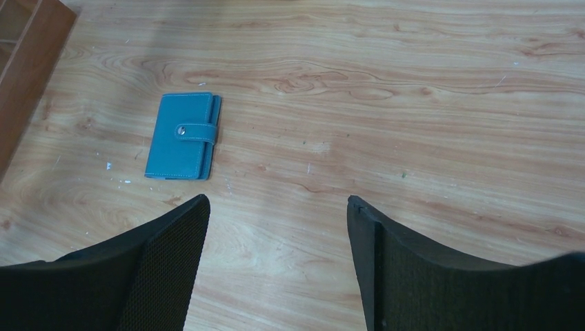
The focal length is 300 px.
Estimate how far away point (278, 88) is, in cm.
34.0
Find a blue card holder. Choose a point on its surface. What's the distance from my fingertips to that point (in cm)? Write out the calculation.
Where the fingertips would meet: pixel (277, 202), depth: about 14.9 cm
Blue card holder: pixel (185, 127), depth: about 33.3 cm
Ahead = object depth - fingertip depth = 33.3 - 14.9 = 18.4 cm
Right of the fingertips: about -11.1 cm
Down from the fingertips: about -6.0 cm
Distance = sqrt(ahead^2 + right^2 + down^2) = sqrt(18.4^2 + (-11.1)^2 + (-6.0)^2) = 22.3 cm
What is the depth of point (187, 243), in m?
0.115
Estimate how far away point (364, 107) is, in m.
0.306
